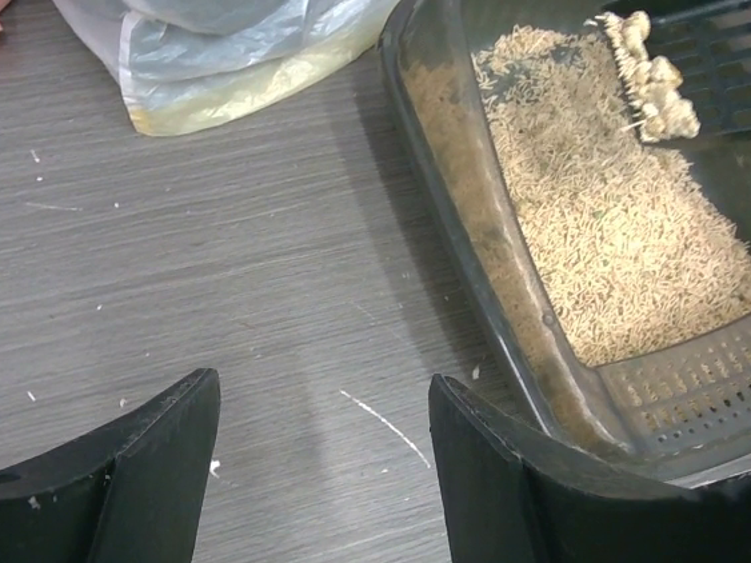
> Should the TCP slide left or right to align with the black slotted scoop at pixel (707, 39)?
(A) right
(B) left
A
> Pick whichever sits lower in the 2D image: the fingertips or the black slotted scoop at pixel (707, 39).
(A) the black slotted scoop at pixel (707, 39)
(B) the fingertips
B
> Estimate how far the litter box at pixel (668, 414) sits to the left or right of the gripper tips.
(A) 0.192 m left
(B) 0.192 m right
B
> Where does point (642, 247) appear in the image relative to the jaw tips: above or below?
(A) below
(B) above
B
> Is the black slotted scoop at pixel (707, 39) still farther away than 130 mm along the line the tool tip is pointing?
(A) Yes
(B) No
A
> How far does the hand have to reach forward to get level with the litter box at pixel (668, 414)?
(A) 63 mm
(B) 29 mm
A
